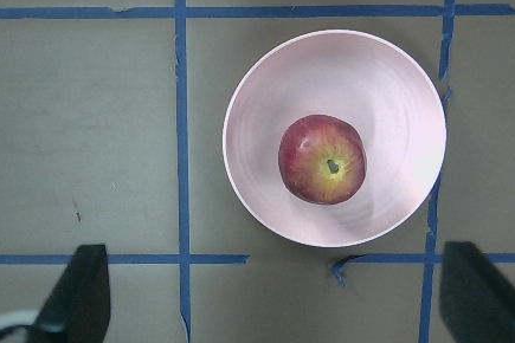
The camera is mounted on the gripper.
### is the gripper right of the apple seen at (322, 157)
No

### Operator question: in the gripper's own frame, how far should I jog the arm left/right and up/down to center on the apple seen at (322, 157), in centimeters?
Right: 5.3 cm; down: 4.6 cm

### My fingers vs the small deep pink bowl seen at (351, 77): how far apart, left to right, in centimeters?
Right: 8.5 cm

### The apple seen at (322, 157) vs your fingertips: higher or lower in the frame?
Higher

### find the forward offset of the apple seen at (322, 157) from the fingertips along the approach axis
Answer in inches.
~11.0 in

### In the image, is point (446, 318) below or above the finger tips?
Below

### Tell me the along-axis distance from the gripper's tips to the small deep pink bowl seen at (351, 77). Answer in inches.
~13.6 in

